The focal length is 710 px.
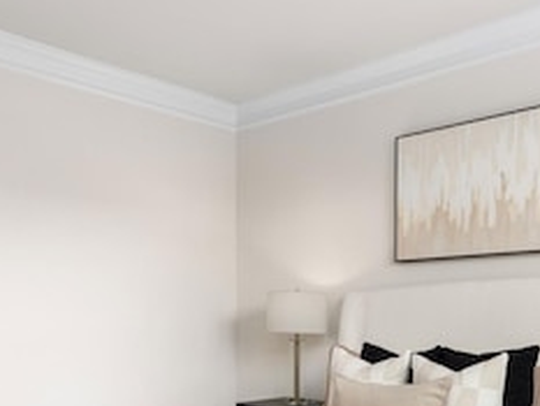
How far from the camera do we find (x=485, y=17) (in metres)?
3.68

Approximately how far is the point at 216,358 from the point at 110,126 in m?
1.70

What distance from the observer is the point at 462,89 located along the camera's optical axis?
12.9 ft

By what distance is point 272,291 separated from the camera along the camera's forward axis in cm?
474

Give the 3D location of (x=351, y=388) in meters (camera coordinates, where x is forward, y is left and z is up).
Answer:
(2.81, -0.33, -0.76)

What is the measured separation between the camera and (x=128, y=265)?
456 centimetres

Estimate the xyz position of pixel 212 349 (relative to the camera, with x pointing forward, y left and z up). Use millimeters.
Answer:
(4937, 398, -1032)

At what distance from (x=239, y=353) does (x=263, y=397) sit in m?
0.40

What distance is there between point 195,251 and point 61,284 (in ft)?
3.31

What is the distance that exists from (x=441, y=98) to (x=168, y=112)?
6.04ft

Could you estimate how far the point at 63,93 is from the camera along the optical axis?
14.5ft

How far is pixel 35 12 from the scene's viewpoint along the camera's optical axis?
3821mm

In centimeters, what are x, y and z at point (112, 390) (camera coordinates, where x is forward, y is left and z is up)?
(437, 97, -117)

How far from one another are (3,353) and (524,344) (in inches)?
109

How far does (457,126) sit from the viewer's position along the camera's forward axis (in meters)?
3.88

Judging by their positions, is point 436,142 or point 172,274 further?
point 172,274

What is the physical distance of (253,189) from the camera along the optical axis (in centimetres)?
512

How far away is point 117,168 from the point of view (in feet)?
15.1

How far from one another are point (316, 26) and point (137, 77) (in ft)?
4.37

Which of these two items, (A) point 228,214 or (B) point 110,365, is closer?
(B) point 110,365
